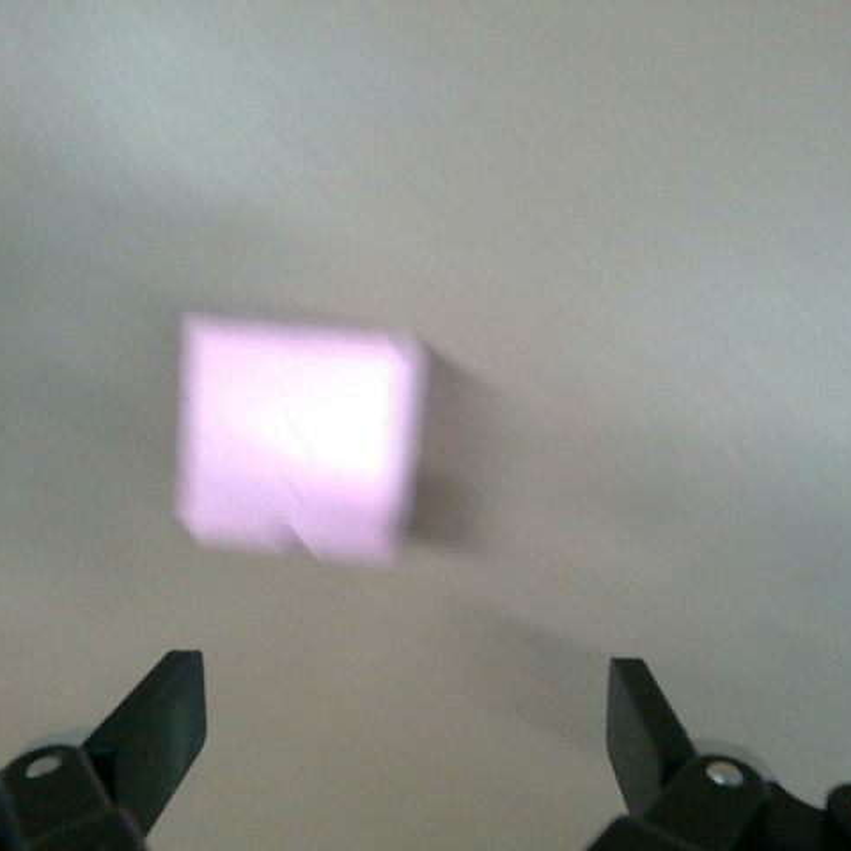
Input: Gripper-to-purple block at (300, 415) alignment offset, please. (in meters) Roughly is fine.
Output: left by 0.03 meters, up by 0.06 meters
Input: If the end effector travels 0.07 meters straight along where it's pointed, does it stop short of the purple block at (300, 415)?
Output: no
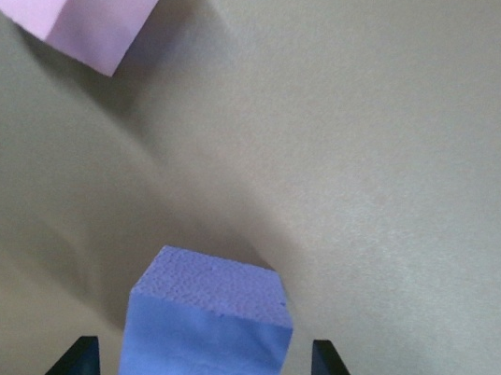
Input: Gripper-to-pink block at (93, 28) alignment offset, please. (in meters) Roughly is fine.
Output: left by 0.04 meters, up by 0.13 meters
